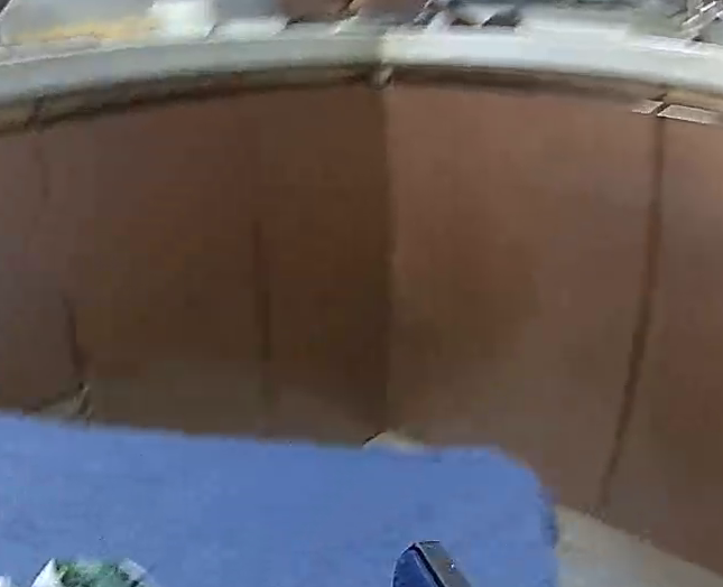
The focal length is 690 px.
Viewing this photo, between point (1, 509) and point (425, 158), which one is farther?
point (425, 158)

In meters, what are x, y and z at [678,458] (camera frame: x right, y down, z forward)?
(0.489, 0.224, 0.940)

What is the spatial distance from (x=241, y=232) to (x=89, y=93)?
0.291m

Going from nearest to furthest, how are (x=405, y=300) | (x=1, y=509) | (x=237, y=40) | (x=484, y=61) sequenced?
1. (x=1, y=509)
2. (x=237, y=40)
3. (x=484, y=61)
4. (x=405, y=300)

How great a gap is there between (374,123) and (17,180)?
0.610 meters

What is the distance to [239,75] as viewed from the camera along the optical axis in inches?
33.34

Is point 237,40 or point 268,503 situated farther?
point 237,40

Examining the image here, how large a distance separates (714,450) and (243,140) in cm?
78.8

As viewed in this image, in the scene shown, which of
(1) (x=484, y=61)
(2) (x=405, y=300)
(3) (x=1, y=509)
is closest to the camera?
(3) (x=1, y=509)

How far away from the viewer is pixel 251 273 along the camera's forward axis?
93.0 centimetres

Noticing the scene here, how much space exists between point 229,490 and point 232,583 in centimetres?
10.1

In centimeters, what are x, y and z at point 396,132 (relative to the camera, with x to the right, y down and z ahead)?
(6.4, -25.8, 110.1)

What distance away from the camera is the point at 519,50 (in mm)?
929

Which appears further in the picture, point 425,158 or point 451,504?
point 425,158

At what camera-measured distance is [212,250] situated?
86.6 cm

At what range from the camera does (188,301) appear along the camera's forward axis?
85.1cm

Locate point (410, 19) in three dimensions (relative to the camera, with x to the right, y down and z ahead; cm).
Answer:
(13.4, -59.3, 143.1)

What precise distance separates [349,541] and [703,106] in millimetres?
710

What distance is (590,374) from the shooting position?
1.010 m

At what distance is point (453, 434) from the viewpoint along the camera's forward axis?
1206 millimetres

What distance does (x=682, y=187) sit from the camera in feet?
2.788

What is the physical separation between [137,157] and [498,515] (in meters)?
0.541

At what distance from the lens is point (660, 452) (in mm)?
958
